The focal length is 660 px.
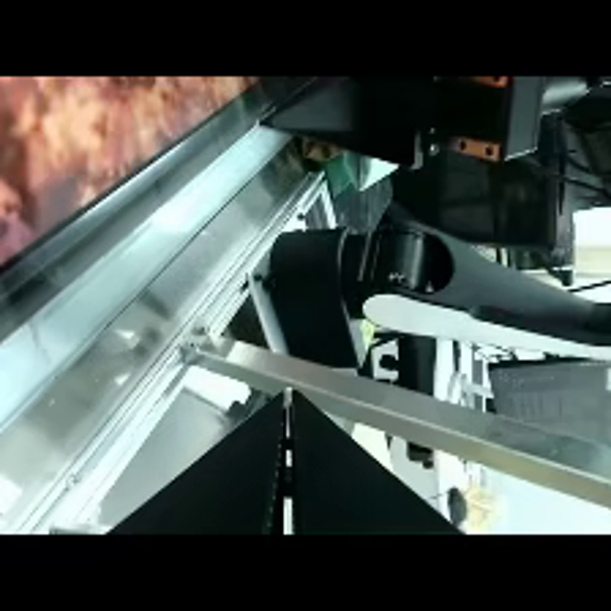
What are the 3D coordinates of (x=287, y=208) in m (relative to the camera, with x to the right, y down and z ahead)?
(0.003, -0.115, 0.702)

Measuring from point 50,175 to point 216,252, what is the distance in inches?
7.91

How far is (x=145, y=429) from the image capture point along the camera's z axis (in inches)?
17.54

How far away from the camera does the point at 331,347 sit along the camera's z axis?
0.638 meters

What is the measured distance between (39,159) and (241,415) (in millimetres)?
291

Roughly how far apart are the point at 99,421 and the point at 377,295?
27.7cm

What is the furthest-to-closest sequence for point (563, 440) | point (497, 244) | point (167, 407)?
point (497, 244), point (167, 407), point (563, 440)

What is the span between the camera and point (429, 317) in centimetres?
60.6

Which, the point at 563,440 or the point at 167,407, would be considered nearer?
the point at 563,440

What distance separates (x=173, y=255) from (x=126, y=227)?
58 millimetres

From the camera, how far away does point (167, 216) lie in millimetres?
507

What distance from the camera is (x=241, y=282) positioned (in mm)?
583

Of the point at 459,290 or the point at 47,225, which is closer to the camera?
the point at 47,225

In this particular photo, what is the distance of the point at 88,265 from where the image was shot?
42.2cm

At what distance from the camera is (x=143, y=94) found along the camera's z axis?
48.3 cm

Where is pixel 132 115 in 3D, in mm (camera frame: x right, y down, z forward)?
(-110, -144, 470)

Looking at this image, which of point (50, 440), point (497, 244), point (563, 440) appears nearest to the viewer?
point (50, 440)

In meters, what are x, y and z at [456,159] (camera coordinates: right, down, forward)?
(0.405, -0.369, 1.541)

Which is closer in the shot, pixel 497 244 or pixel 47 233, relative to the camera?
pixel 47 233

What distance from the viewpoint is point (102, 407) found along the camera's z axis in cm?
42.6

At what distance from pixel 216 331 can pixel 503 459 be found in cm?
26.3

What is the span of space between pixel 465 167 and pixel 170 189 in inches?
46.14

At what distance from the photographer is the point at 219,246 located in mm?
580
